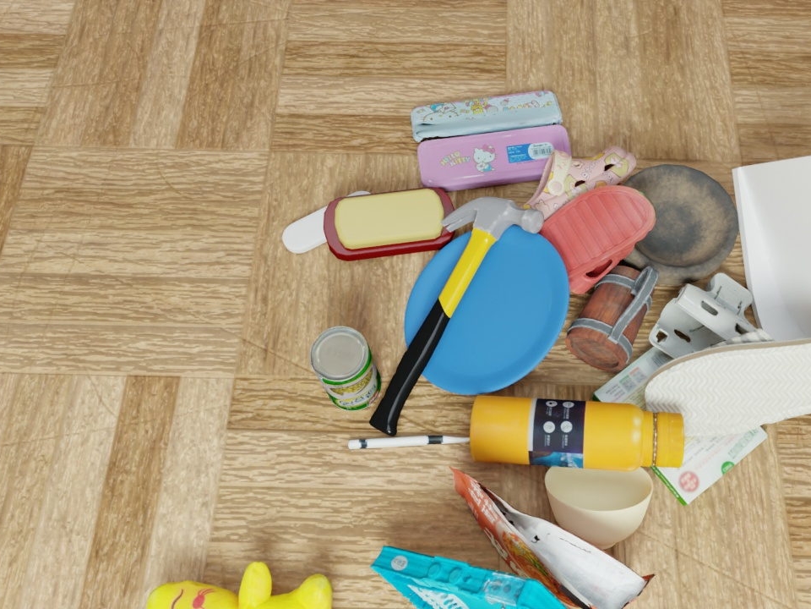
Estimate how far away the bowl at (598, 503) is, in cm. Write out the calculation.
Edges: (545, 490), (653, 490)
True span parallel to the image plane ≈ 12.0 cm
Span in pixels = 653 − 545 = 108 px
Focal length ≈ 780 px
Depth = focal length × true span / span in pixels = 780 × 12.0 / 108 = 86.7 cm
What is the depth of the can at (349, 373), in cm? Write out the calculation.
Edges: (327, 329), (366, 407)
True span parallel to the image plane ≈ 10.3 cm
Span in pixels = √((366 − 327)² + (407 − 329)²) = 87 px
Depth = focal length × true span / span in pixels = 780 × 10.3 / 87 = 92.3 cm
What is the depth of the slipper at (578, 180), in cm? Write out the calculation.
Edges: (524, 207), (633, 154)
True span parallel to the image plane ≈ 15.9 cm
Span in pixels = √((633 − 524)² + (207 − 154)²) = 121 px
Depth = focal length × true span / span in pixels = 780 × 15.9 / 121 = 102.5 cm
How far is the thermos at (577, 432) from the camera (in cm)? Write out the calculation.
Edges: (469, 427), (684, 441)
True span parallel to the image plane ≈ 24.4 cm
Span in pixels = √((684 − 469)² + (441 − 427)²) = 215 px
Depth = focal length × true span / span in pixels = 780 × 24.4 / 215 = 88.5 cm
